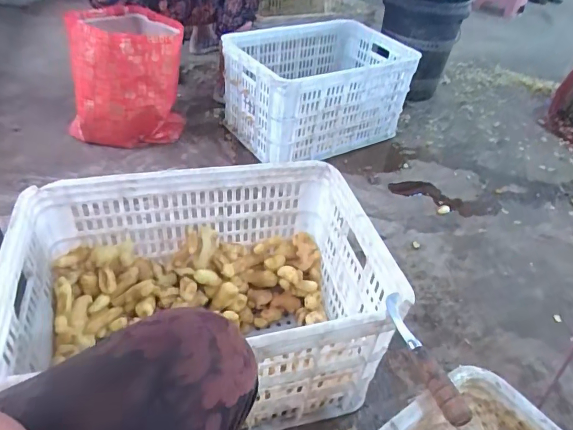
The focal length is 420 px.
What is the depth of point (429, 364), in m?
0.48
